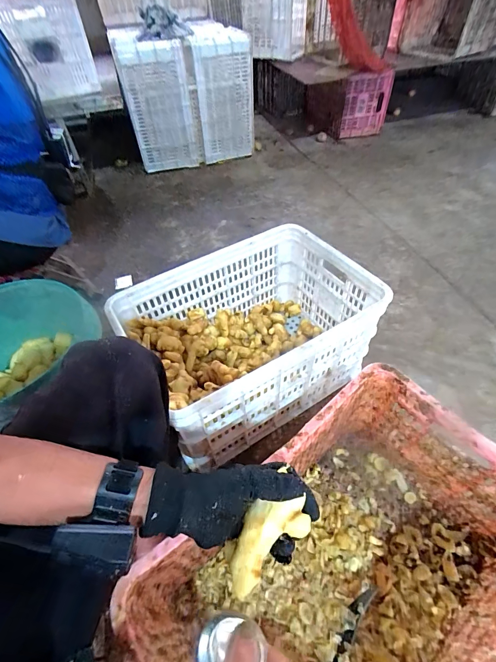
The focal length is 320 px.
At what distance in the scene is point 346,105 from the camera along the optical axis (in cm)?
175.4

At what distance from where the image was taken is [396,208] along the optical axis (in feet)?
4.43

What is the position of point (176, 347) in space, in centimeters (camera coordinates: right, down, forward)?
(-15.9, 3.6, 71.7)

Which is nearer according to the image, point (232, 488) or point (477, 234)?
point (232, 488)

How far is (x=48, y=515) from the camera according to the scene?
303 mm

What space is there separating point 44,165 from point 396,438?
3.375 feet

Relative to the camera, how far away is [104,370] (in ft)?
1.27

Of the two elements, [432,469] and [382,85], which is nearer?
[432,469]

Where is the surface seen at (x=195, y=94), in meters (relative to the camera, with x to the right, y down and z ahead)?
(-0.250, -1.122, 1.545)

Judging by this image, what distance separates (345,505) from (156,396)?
18.43 inches

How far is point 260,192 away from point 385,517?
1.36m

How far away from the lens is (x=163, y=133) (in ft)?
5.24

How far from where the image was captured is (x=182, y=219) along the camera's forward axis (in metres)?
1.43

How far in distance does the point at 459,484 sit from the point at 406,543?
6.15 inches

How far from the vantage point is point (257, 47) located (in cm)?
191.1

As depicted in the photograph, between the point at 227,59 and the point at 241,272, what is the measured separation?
1.24 m

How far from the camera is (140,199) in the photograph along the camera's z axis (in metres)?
1.64

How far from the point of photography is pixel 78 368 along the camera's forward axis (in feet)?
1.28

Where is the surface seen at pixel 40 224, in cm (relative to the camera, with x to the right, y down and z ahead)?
(-50.8, -26.1, 79.7)

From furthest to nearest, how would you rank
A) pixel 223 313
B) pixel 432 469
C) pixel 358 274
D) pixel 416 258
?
1. pixel 416 258
2. pixel 223 313
3. pixel 358 274
4. pixel 432 469

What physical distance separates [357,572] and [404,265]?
3.008ft

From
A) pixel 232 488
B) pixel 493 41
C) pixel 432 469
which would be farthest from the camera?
pixel 493 41

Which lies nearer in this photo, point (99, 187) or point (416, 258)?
point (416, 258)
